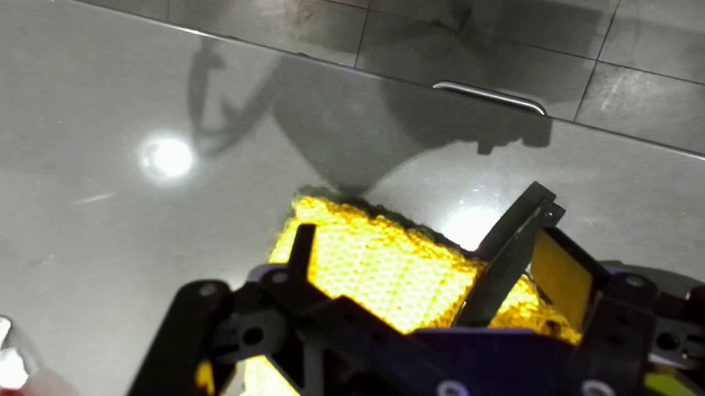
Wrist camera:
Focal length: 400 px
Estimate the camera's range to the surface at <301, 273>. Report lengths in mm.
120 mm
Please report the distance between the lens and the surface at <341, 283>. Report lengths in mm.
264 mm
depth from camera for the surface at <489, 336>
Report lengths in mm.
95 mm
